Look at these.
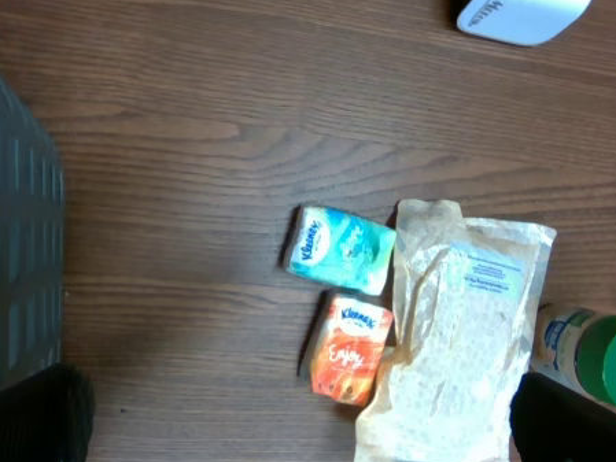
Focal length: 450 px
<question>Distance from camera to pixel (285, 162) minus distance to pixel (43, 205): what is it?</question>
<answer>roughly 0.115 m</answer>
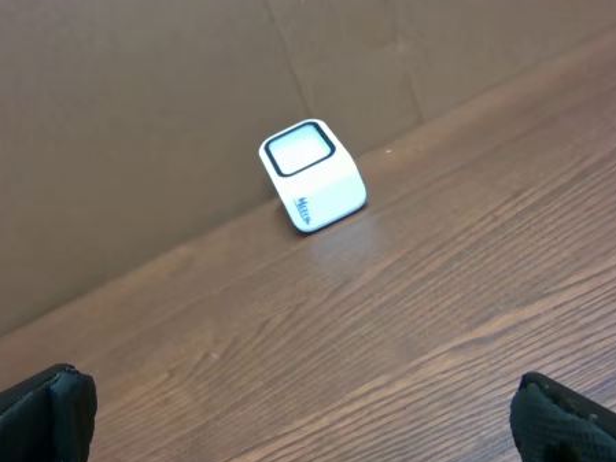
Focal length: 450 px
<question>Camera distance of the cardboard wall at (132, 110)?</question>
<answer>roughly 0.550 m</answer>
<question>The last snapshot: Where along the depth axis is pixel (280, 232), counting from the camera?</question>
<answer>roughly 0.525 m</answer>
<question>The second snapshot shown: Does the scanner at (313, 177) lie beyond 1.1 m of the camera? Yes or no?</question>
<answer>no</answer>
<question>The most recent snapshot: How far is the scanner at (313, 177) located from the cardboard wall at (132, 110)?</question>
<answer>roughly 0.254 m</answer>
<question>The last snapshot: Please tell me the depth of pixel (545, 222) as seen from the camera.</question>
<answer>roughly 0.359 m</answer>
